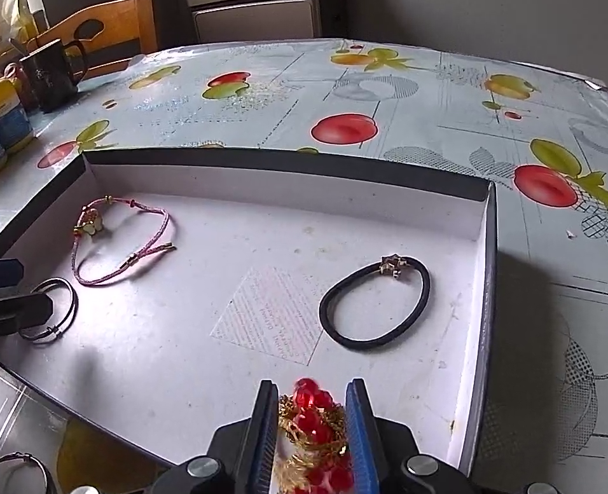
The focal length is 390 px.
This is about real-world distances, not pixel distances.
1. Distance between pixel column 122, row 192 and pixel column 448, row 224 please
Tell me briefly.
Just about 0.237 metres.
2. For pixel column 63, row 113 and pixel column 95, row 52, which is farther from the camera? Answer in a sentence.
The more distant is pixel column 95, row 52.
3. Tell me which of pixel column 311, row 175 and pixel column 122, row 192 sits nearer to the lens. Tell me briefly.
pixel column 311, row 175
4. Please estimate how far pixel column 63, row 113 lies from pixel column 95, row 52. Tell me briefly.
About 0.341 metres apart.
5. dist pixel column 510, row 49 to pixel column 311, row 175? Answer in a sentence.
My estimate is 1.273 metres.
